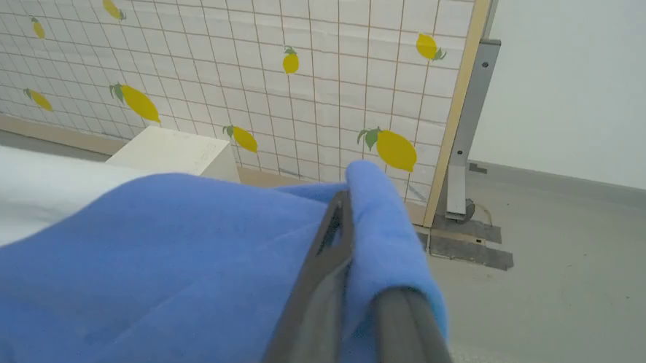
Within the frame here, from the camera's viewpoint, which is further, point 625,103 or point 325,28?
point 625,103

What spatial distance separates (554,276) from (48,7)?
3.911ft

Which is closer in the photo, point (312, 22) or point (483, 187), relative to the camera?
point (312, 22)

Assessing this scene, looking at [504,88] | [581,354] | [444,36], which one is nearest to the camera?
[444,36]

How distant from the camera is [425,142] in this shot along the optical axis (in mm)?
658

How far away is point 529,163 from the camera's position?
0.83m

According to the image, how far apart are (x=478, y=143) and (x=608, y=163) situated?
284 mm

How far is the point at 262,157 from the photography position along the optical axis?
0.83m

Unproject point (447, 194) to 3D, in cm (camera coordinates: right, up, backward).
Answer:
(28.0, -2.9, -79.6)

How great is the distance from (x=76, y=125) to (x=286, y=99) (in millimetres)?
661

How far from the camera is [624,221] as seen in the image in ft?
2.67

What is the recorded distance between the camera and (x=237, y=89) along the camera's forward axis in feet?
2.37

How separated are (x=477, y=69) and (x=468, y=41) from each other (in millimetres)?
189

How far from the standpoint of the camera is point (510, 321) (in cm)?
66.8

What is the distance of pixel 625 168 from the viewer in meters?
0.75

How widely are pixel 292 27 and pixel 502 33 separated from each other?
0.40 meters

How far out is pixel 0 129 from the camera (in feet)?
3.71

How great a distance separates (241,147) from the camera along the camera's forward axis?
835 millimetres

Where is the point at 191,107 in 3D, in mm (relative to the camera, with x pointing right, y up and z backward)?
(-288, 163, -798)

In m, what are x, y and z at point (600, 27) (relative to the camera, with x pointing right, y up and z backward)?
(0.498, 0.277, -0.594)

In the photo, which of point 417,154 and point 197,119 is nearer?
point 417,154

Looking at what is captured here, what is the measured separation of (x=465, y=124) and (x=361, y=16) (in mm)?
359

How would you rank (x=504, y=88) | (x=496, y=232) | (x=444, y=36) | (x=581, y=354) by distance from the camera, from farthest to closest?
(x=496, y=232) → (x=504, y=88) → (x=581, y=354) → (x=444, y=36)
